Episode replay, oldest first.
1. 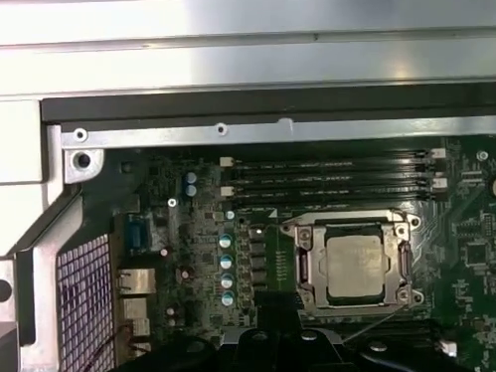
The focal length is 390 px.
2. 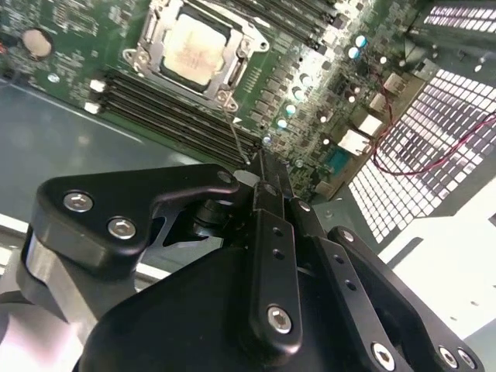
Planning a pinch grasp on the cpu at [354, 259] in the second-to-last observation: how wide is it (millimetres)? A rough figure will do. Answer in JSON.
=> {"answer_mm": 44}
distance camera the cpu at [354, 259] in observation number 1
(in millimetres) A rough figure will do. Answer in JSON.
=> {"answer_mm": 282}
